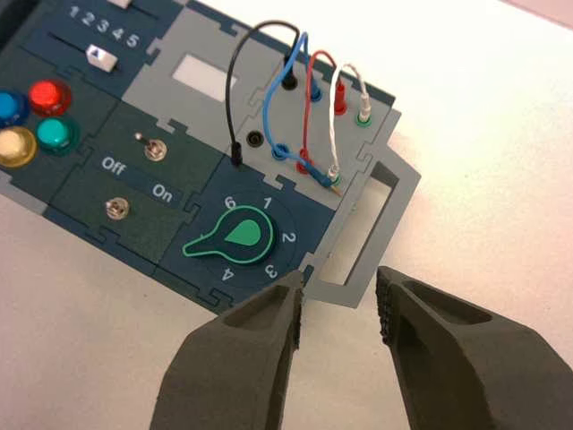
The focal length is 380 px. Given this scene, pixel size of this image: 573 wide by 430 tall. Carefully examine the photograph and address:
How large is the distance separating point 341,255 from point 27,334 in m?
0.306

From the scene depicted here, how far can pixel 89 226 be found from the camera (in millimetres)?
303

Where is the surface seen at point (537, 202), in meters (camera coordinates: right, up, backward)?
(0.257, 0.013, -0.367)

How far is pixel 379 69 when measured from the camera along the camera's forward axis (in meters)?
0.404

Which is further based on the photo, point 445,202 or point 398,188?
point 445,202

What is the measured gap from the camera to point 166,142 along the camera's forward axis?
311 millimetres

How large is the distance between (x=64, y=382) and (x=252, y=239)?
0.247 metres

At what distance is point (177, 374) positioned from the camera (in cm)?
7.2

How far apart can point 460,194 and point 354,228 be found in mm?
116

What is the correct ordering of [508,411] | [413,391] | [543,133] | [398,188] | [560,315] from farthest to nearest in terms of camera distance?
[543,133] > [560,315] > [398,188] > [413,391] > [508,411]

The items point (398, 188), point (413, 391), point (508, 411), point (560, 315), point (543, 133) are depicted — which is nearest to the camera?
point (508, 411)

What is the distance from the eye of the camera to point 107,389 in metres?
0.364

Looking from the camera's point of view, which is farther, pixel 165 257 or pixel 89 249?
pixel 89 249

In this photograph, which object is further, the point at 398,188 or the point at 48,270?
the point at 48,270

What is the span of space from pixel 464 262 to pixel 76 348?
1.244ft

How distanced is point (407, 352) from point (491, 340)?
0.038 metres

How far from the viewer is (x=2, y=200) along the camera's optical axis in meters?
0.405

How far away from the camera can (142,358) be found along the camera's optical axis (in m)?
0.367

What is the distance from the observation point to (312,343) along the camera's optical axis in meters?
0.358

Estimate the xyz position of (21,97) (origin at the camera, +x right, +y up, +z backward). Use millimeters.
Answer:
(-212, 95, -322)

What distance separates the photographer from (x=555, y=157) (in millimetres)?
374

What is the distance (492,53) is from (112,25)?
0.381 meters

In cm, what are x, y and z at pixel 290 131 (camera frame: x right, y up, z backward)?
(0.4, 6.7, -30.6)
